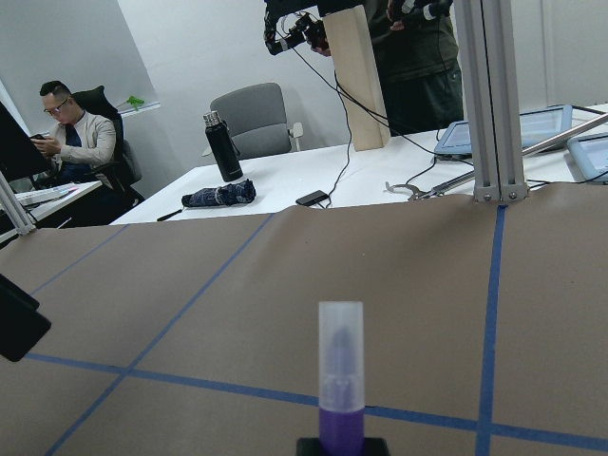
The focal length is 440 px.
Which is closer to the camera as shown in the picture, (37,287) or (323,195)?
(37,287)

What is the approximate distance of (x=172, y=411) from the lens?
0.45 m

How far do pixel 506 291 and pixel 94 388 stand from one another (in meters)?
0.48

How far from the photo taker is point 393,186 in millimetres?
1036

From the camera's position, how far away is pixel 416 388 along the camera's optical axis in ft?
1.26

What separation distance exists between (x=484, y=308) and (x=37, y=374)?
0.56 m

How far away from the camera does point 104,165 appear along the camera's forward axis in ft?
8.92

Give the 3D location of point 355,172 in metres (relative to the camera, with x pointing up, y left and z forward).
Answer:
(0.149, -0.142, 1.208)

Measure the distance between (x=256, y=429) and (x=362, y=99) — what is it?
1.07 metres

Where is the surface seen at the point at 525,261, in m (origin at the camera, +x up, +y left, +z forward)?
(-0.040, -0.250, 0.495)

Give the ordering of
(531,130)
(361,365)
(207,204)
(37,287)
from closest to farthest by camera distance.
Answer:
(361,365), (37,287), (531,130), (207,204)

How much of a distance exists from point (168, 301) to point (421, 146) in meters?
0.86

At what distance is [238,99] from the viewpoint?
8.671 feet

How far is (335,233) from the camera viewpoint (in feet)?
2.26

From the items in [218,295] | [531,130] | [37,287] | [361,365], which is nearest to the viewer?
[361,365]

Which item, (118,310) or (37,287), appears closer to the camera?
(118,310)

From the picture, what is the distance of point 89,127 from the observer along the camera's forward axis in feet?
8.94

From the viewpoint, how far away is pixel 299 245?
27.10 inches

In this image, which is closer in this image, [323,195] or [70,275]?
[70,275]

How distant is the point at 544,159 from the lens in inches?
36.69

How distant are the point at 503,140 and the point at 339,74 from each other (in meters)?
0.78

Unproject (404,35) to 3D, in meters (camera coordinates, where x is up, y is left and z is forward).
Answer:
(0.642, -0.337, 1.474)

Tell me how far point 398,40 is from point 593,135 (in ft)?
2.56
